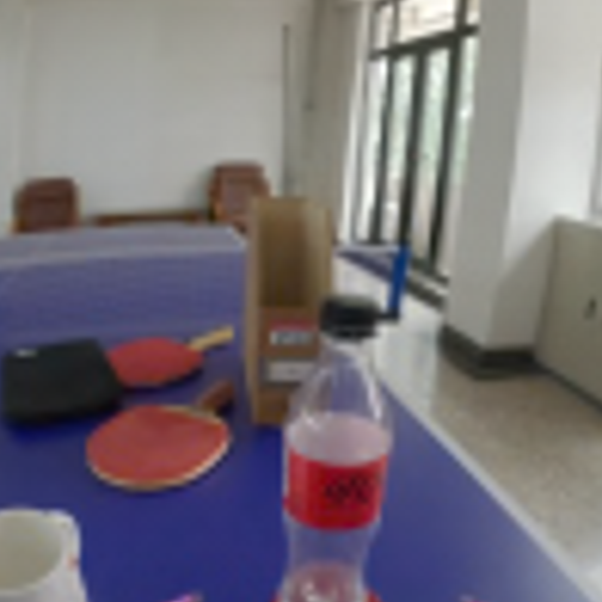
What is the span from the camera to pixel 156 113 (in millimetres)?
5715

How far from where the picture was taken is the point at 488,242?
2.888m

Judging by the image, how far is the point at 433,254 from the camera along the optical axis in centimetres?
454.1

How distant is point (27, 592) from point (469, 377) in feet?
9.202

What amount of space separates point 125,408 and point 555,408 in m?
2.403

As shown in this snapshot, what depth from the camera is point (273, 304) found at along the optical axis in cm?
65.6

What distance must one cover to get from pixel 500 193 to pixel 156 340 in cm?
239.0

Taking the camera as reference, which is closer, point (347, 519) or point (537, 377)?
point (347, 519)

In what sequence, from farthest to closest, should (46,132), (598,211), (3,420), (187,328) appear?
(46,132)
(598,211)
(187,328)
(3,420)

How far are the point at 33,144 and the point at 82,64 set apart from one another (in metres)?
1.043

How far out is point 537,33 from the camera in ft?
8.073

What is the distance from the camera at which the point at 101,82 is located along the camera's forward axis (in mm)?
5408

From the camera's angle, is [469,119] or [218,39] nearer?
[469,119]

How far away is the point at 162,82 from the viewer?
18.438 feet

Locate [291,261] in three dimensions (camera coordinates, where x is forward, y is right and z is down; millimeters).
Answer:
(676, -12, -51)

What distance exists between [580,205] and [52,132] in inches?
208.00

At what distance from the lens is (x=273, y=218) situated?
0.705 meters

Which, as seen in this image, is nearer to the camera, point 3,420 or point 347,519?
point 347,519

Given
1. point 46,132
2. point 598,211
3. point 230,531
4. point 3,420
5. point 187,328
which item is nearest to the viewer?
point 230,531

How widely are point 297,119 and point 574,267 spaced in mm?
4319

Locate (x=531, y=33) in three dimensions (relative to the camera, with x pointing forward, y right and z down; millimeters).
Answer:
(2451, 1185, -1514)

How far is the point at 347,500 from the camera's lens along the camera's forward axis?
0.281 meters

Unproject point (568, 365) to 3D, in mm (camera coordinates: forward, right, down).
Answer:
(2731, 1487, 312)
